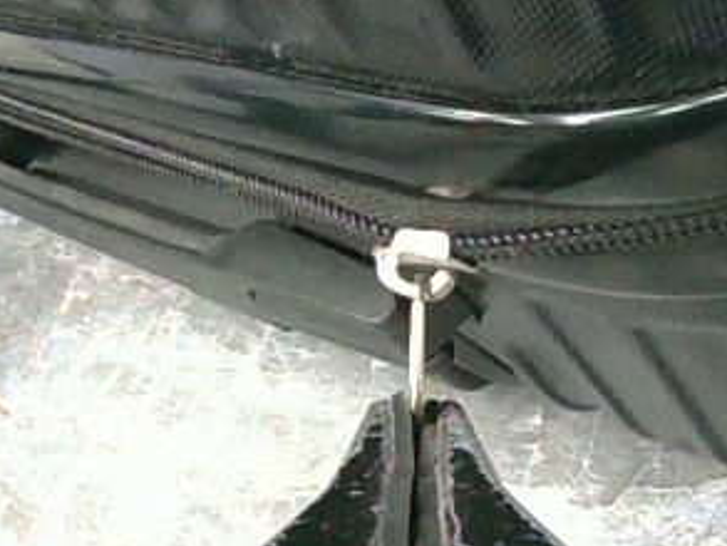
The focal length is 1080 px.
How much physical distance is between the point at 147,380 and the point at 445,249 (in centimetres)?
21.5

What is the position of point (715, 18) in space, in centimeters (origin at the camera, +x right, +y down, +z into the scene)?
(3.3, -2.3, 9.7)

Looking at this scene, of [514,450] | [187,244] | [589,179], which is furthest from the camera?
[514,450]

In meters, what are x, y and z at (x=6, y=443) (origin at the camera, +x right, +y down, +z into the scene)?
(-0.116, 0.056, 0.356)

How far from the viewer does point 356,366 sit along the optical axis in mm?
298

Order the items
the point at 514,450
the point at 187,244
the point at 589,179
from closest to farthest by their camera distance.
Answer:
the point at 589,179 < the point at 187,244 < the point at 514,450

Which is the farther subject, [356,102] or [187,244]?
[187,244]

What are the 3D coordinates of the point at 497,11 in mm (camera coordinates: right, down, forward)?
(13, -25, 103)

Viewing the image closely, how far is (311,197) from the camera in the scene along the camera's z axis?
16.2 centimetres

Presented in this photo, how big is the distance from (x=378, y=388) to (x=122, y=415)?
91 mm

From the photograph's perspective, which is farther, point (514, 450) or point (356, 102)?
point (514, 450)

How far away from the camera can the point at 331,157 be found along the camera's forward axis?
0.146 metres

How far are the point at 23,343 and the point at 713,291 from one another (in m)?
0.300

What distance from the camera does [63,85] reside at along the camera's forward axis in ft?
0.604

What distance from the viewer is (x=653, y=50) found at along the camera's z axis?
3.97 inches

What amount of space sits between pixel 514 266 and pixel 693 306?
2.4 cm

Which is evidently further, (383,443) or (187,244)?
(187,244)

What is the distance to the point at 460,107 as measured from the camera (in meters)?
0.119

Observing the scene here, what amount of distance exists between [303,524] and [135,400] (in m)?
0.247

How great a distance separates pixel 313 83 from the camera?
13.2 centimetres

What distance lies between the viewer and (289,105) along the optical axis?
138mm

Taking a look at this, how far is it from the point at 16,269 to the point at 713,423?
0.298 metres

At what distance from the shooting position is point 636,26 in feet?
0.325
